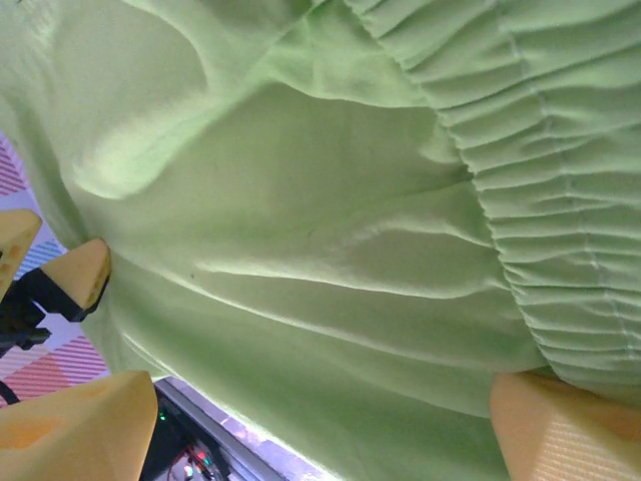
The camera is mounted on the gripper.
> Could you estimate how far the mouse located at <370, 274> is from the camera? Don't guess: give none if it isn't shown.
none
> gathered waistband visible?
yes
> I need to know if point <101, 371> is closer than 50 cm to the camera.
no
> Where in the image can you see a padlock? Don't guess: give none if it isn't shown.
none
